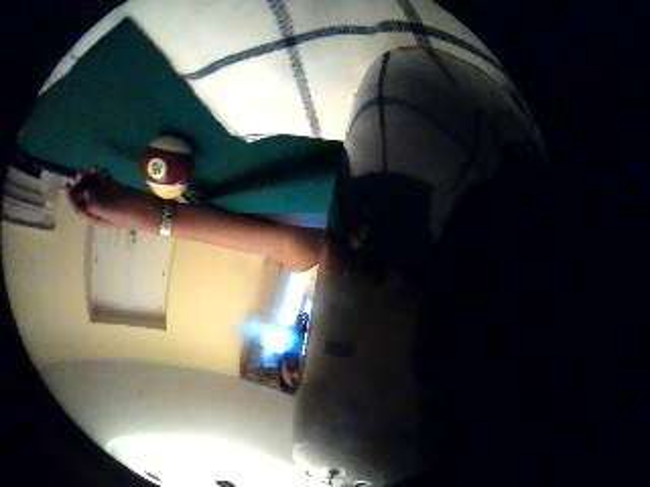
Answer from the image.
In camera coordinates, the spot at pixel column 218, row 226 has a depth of 0.8 feet.
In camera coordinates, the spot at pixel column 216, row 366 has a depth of 7.2 feet.
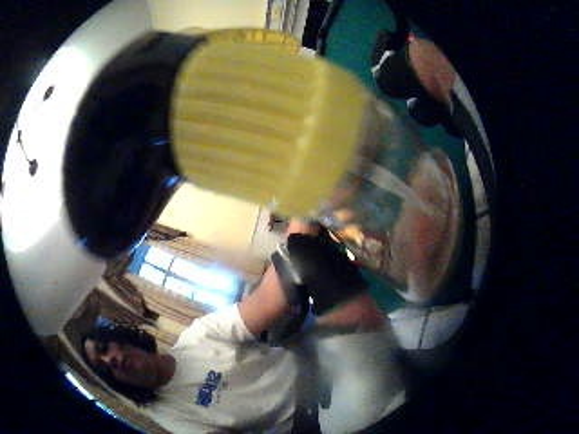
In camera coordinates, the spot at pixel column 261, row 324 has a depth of 1.0 feet.
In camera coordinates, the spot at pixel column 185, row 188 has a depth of 8.4 feet.
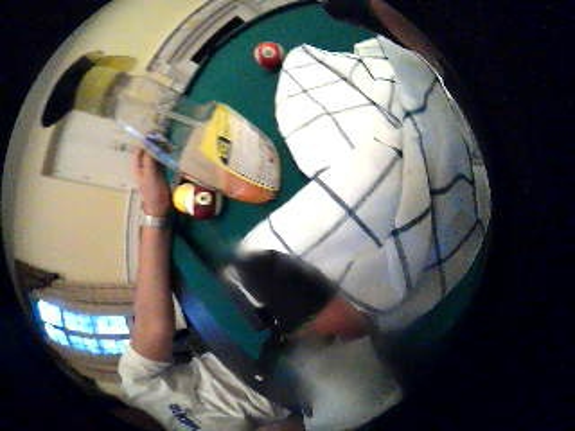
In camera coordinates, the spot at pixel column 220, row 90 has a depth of 1.1 feet.
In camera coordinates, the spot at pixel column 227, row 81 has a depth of 1.0 feet.
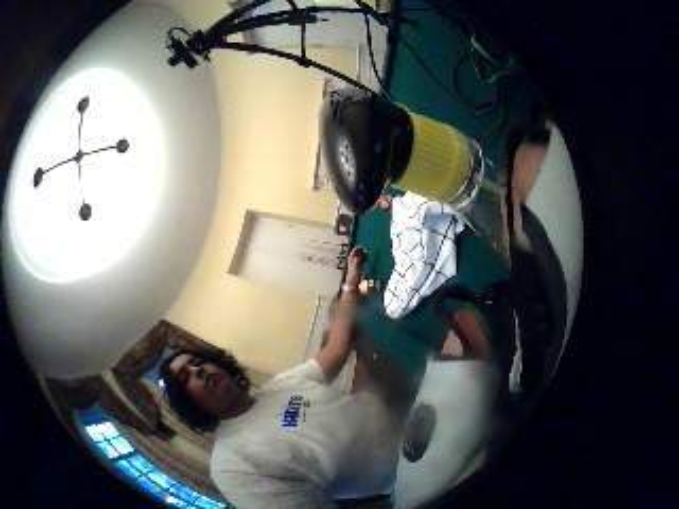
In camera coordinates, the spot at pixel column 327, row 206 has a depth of 10.0 feet.
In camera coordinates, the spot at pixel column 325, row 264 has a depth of 10.3 feet.
